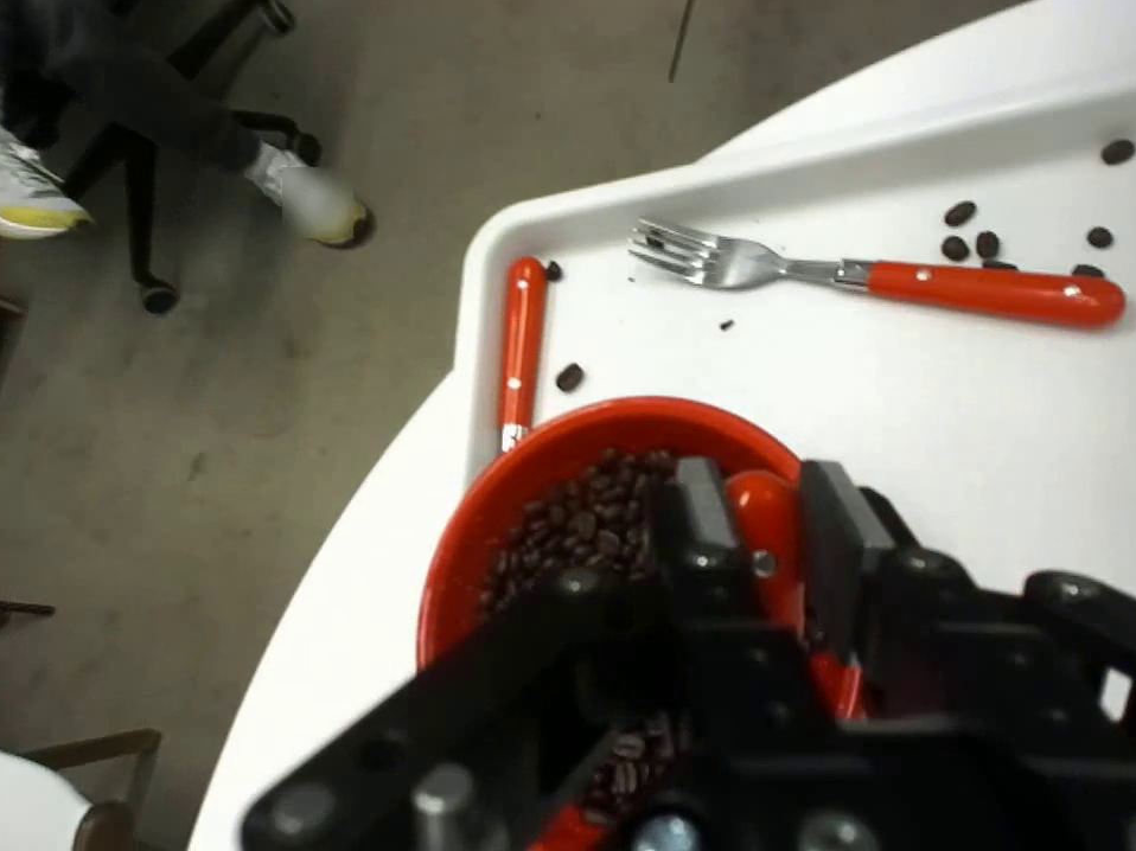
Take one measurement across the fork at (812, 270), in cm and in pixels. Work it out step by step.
Actual size ≈ 20.0 cm
Edges: (630, 246), (1121, 311)
Apparent size = sqrt((1121 - 630)^2 + (311 - 246)^2) = 495 px
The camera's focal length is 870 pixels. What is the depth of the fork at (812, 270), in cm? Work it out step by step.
Depth = focal length * actual size / apparent size = 870 * 20.0 / 495 = 35.2 cm
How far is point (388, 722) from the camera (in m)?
0.094
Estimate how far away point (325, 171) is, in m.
1.703
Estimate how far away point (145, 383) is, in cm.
170.8
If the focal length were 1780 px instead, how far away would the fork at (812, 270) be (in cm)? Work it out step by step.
Depth = focal length * actual size / apparent size = 1780 * 20.0 / 495 = 71.9 cm
